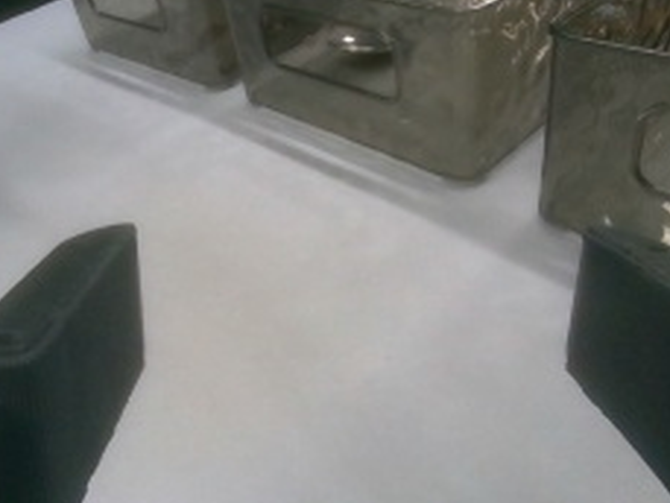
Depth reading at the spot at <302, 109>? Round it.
Close to 31 centimeters.
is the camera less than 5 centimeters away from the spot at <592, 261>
No
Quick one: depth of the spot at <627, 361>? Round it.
Depth: 9 centimeters.
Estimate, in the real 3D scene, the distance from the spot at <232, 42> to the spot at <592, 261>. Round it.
Around 30 centimeters.
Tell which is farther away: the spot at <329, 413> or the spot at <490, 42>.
The spot at <490, 42> is the more distant one.
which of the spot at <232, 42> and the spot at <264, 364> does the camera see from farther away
the spot at <232, 42>
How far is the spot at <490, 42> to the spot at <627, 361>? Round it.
It comes to 17 centimeters.
